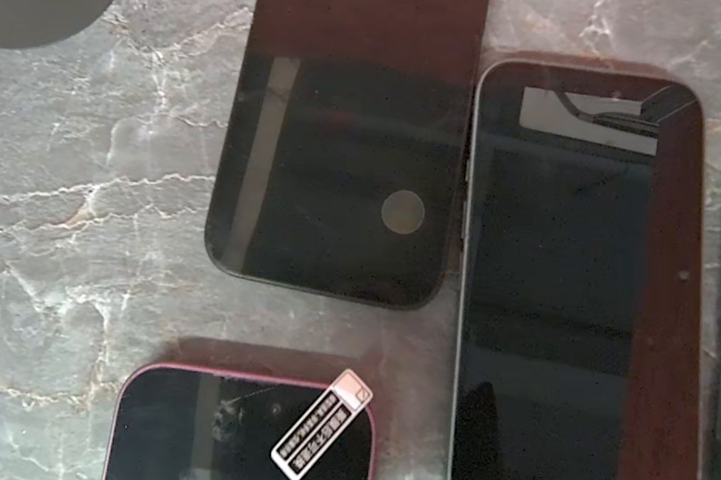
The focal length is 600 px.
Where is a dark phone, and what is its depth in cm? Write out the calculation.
Location: (577, 356)
Edge pixels: (460, 335), (697, 351)
Apparent size = √((697 − 460)² + (351 − 335)²) = 238 px
Real size ≈ 6.9 cm
Depth = focal length × real size ÷ apparent size = 600 × 6.9 ÷ 238 = 17.4 cm
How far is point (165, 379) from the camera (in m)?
0.164
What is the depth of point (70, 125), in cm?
18.6
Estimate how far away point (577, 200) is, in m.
0.179
